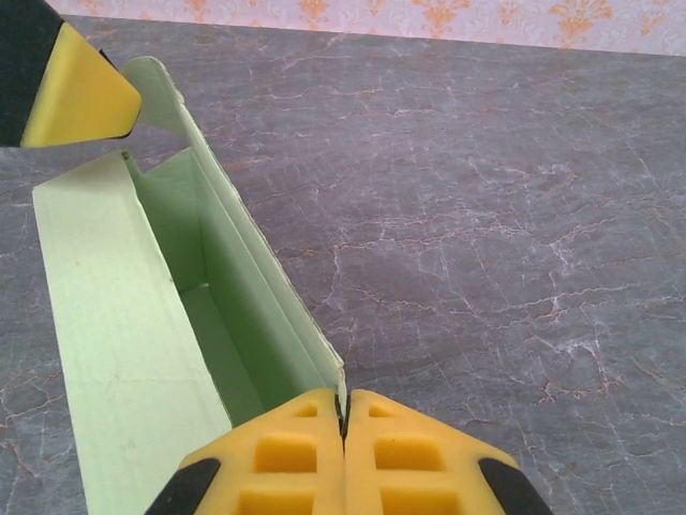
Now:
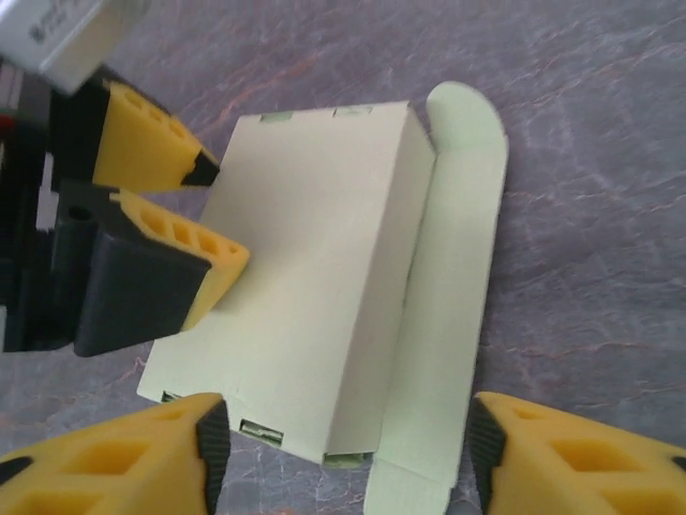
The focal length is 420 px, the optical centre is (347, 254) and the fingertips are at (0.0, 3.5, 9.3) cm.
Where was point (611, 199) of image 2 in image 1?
[473, 316]
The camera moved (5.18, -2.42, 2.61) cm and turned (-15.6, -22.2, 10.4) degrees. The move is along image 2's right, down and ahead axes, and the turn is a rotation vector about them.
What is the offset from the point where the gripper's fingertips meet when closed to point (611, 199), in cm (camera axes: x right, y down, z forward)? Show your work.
In image 1: (473, 316)
Lens distortion: small
With the camera's turn undone = (473, 316) rotated by (15.6, 22.2, -10.4) degrees = (688, 154)
Parallax in x = 688 − 611 = 77 px
Pixels from centre = 688 − 347 = 341 px
Depth = (focal length × move right − pixels from centre × move ahead) ÷ parallax = (420 × 5.18 − 341 × 2.61) ÷ 77 = (2175.6 − 890.01) ÷ 77 = 1285.59 ÷ 77 = 16.7 cm
Right of the camera = (x − centre x) × depth ÷ focal length = (611 − 347) × 16.7 ÷ 420 = 10.5 cm
Down from the camera = (y − centre y) × depth ÷ focal length = (199 − 254) × 16.7 ÷ 420 = -2.2 cm
Offset = (right, down, depth) − fingertips = (10.5, -2.2, 16.7) − (0.0, 3.5, 9.3) = (10.5, -5.7, 7.4) cm
Between the fingers? no
